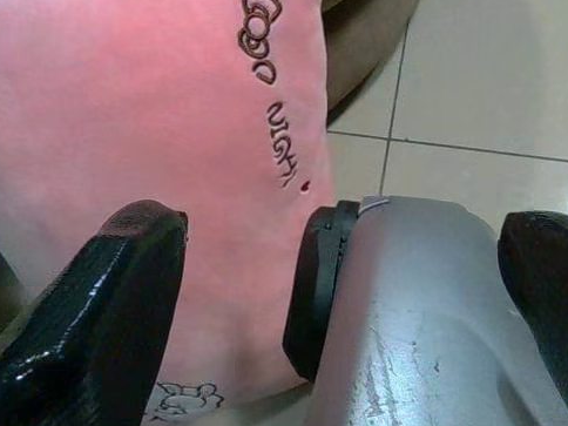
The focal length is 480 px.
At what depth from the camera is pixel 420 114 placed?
54.7 cm

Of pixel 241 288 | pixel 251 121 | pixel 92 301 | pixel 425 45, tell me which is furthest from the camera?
pixel 425 45

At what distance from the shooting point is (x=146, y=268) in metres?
0.079

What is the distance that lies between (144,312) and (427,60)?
581mm

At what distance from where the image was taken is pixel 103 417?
0.068 metres

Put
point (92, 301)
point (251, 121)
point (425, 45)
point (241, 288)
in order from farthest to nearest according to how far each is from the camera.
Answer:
point (425, 45) → point (241, 288) → point (251, 121) → point (92, 301)

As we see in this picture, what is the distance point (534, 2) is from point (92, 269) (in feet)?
2.323

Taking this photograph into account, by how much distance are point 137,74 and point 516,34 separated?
0.545 m

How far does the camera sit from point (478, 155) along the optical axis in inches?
20.18

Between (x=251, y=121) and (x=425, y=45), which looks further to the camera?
(x=425, y=45)

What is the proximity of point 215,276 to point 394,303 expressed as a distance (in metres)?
0.180

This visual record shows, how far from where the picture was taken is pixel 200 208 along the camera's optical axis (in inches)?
10.07

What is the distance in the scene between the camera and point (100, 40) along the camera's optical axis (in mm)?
213

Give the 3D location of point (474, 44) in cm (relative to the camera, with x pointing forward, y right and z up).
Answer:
(58.5, 24.5, 21.7)

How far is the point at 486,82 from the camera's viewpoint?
556 millimetres

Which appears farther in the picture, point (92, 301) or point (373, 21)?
point (373, 21)

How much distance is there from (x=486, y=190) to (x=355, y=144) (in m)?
0.151

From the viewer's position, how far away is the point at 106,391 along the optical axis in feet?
0.224

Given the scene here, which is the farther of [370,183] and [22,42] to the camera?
[370,183]

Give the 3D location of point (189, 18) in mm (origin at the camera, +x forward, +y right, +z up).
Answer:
(225, -45, 93)

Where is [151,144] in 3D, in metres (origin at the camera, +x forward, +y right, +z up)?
(0.231, -0.064, 0.033)

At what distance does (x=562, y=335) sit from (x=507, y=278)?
0.027m

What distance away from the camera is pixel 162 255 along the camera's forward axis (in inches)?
3.44
